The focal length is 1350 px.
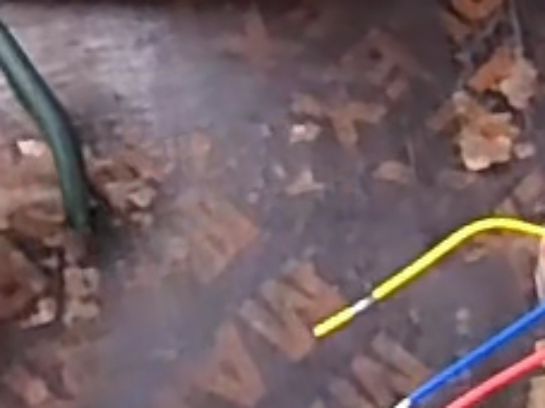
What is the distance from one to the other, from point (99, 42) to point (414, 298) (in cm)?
17.6

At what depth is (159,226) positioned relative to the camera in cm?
53.4

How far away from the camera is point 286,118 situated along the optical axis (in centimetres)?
55.1

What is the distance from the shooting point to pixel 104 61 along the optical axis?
0.572 meters

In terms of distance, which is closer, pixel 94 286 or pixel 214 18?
pixel 94 286

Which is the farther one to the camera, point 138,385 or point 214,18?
point 214,18

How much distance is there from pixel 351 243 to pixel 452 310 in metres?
0.048

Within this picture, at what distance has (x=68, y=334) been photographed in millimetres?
517

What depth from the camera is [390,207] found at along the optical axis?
53.1 centimetres

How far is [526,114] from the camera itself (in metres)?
0.545

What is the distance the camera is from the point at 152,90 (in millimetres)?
564

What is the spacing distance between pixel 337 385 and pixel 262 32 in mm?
159

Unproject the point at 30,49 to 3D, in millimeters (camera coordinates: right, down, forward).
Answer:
(-101, -65, 572)

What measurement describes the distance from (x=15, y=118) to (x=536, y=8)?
0.730 feet

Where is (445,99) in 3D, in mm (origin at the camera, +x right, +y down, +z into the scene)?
(71, -43, 551)

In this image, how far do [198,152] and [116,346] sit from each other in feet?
0.281

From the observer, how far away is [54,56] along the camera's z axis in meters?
0.571

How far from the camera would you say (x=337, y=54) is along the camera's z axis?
564 millimetres

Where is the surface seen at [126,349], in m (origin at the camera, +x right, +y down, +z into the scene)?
(-0.054, 0.054, 0.513)

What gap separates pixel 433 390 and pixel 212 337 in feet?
0.280

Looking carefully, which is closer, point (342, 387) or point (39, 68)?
point (342, 387)
